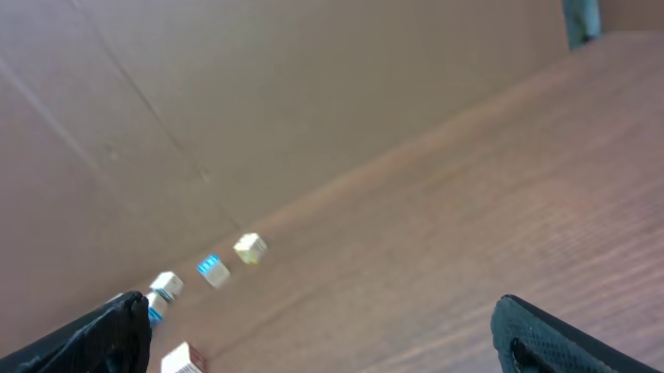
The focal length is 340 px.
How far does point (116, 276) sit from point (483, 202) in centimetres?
65.5

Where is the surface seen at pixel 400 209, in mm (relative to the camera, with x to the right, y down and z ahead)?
(88, 30, 443)

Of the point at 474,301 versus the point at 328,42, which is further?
the point at 328,42

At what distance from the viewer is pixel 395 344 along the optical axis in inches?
11.25

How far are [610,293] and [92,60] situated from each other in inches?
25.78

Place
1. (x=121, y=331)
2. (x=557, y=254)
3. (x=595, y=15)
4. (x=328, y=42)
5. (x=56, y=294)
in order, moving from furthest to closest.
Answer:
(x=56, y=294)
(x=595, y=15)
(x=328, y=42)
(x=557, y=254)
(x=121, y=331)

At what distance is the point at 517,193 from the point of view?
1.199ft

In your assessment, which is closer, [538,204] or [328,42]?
[538,204]

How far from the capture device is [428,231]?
0.382m

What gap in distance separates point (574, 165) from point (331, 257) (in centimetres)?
28.6

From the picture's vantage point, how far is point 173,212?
607mm

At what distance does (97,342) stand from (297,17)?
0.519 metres

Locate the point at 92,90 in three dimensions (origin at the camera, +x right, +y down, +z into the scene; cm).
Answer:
(-36.1, -14.5, 50.9)

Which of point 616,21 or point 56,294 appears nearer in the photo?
point 616,21

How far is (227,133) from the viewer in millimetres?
562

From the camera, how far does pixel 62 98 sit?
0.508 metres

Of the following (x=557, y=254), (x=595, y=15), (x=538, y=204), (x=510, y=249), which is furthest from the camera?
(x=595, y=15)

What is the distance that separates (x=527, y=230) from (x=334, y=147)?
0.348 m

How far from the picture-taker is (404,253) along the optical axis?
37.1 centimetres

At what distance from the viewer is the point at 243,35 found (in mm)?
507

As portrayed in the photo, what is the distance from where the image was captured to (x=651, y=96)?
1.289 feet

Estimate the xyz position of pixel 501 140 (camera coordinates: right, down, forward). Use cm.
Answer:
(23.0, -6.3, 46.4)

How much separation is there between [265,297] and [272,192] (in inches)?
9.15
